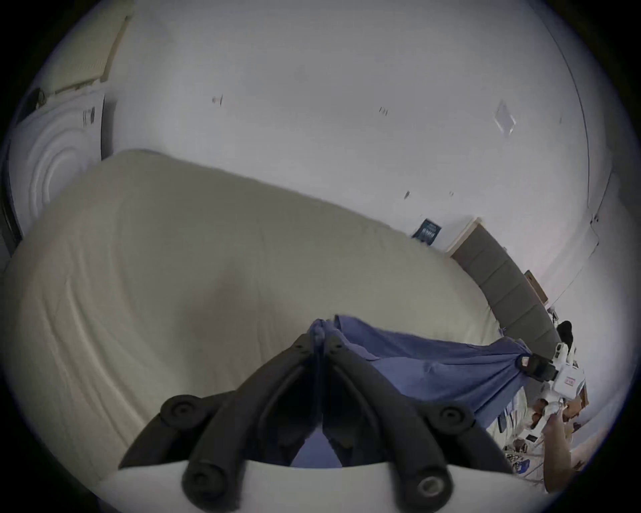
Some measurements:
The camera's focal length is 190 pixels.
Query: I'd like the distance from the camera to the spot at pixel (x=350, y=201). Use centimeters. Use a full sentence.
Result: The distance from the camera to the spot at pixel (x=350, y=201) comes out to 87.7 centimetres.
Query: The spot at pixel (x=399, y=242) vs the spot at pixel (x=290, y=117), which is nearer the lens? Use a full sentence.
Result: Between the spot at pixel (x=399, y=242) and the spot at pixel (x=290, y=117), the one that comes first in depth is the spot at pixel (x=290, y=117).
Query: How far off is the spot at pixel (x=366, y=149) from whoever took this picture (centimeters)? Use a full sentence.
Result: In this image, the depth of the spot at pixel (x=366, y=149) is roughly 71.3 centimetres.
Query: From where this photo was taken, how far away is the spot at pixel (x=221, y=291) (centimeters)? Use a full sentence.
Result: Relative to the camera, the spot at pixel (x=221, y=291) sits at a depth of 31.4 centimetres.
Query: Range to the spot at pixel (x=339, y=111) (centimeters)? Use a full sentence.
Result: The camera sees the spot at pixel (x=339, y=111) at a depth of 59.7 centimetres.
